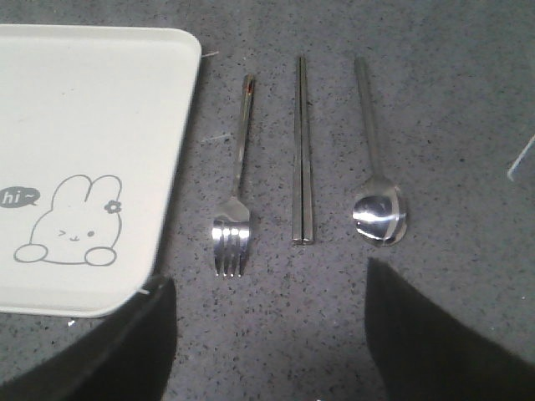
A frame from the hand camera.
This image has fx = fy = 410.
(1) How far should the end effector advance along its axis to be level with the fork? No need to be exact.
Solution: about 15 cm
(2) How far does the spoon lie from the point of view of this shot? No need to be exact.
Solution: about 29 cm
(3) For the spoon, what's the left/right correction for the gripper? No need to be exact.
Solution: 8 cm right
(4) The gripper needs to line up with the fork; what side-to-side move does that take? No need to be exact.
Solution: 3 cm left
